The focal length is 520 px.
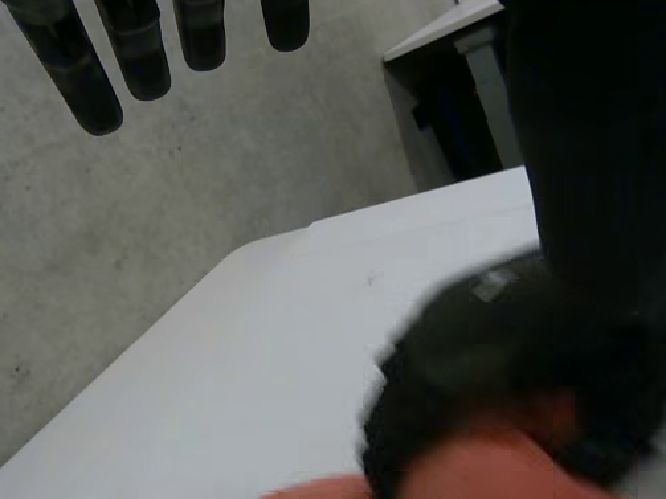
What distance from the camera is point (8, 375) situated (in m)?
0.606

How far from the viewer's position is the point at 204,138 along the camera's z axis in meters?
0.958

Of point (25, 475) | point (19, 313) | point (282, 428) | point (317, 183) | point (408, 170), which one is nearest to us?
point (282, 428)

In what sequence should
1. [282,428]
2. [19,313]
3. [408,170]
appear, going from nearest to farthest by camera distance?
[282,428] < [19,313] < [408,170]

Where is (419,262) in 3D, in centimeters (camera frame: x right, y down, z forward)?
(9.2, 1.4, 56.6)

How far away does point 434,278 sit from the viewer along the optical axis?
0.522 m

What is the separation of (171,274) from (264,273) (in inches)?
7.09

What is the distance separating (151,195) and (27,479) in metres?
0.453

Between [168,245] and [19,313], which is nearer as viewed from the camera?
[19,313]

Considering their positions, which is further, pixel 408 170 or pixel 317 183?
pixel 408 170

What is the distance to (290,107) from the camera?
121.0 cm

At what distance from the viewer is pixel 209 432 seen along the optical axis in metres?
0.451

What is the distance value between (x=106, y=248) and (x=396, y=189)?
101.9 cm

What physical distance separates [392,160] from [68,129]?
105.9 cm

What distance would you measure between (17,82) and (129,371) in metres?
0.421

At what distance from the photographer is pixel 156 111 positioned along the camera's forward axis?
34.31 inches

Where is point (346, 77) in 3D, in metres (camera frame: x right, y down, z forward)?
(0.036, -0.485, 1.460)

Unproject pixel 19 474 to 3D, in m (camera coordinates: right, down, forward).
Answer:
(-0.339, 0.244, 0.540)

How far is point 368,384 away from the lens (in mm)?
417

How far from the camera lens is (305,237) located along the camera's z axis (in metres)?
0.820

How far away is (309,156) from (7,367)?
803mm

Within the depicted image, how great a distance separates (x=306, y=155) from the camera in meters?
1.226

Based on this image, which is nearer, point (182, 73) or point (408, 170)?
point (182, 73)
